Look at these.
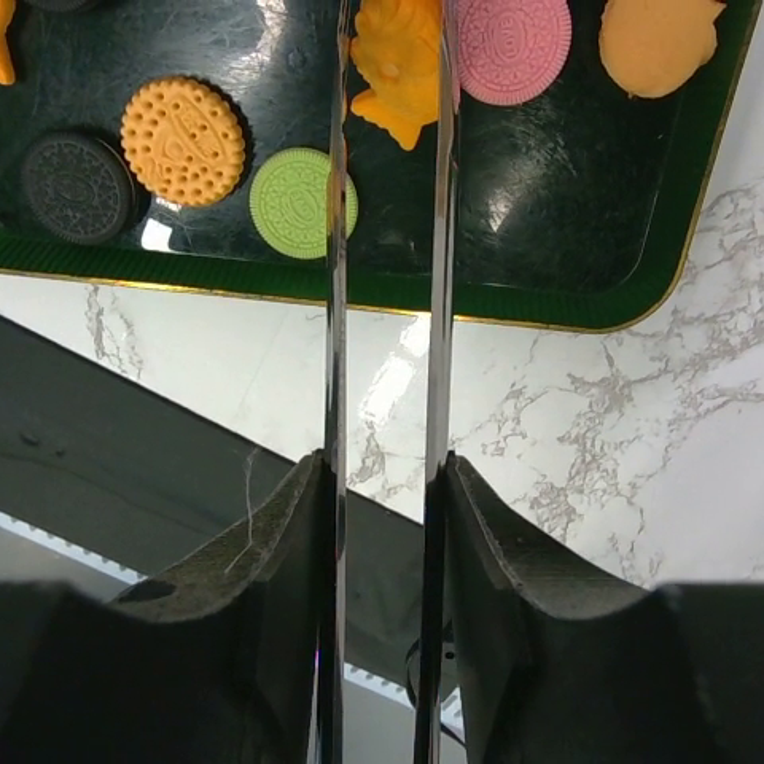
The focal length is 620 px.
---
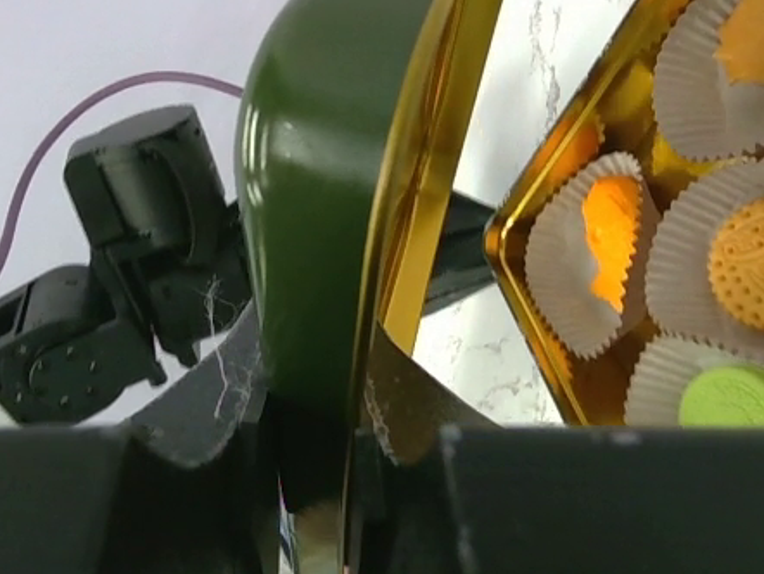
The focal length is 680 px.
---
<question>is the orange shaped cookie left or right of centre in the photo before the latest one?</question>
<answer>left</answer>
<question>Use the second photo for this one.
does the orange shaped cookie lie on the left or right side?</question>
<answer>right</answer>
